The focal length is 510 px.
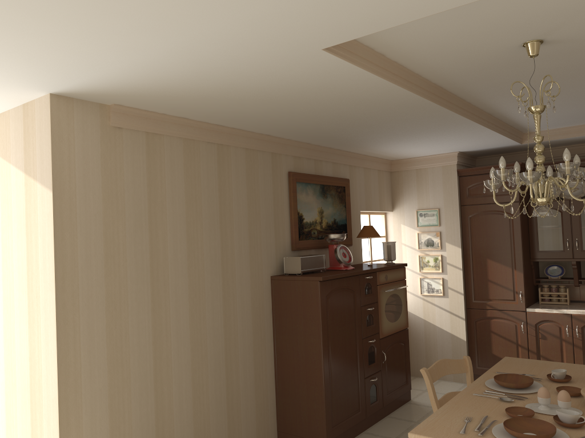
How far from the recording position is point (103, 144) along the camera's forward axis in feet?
9.80

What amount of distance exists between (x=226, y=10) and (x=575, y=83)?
2.62 meters

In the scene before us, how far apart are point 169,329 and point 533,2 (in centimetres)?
271

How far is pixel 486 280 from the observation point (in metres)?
5.35

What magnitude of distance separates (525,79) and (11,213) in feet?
10.8

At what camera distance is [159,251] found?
3268 millimetres

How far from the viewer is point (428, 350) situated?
5693 mm

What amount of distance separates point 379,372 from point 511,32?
3071mm

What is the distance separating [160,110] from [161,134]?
0.60 ft

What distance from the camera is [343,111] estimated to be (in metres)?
3.45

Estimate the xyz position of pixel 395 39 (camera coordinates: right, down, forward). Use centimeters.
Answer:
(50, -87, 247)

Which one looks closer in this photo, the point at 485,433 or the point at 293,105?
the point at 485,433

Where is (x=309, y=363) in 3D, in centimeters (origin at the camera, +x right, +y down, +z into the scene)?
(13, 111, 389)

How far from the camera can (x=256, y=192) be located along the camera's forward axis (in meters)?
4.05

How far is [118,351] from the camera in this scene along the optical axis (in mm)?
2993

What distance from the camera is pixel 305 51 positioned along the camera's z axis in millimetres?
2288

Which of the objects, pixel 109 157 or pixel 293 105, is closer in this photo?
pixel 109 157

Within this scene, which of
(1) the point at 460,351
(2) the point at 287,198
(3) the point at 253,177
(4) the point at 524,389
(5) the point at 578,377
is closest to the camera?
(4) the point at 524,389

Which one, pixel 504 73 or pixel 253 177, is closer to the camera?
pixel 504 73

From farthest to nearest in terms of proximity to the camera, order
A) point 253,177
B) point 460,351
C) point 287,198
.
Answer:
point 460,351
point 287,198
point 253,177

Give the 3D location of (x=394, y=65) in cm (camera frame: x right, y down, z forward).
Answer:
(56, -85, 280)

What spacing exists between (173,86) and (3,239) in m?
1.45

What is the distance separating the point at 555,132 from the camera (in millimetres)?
4952
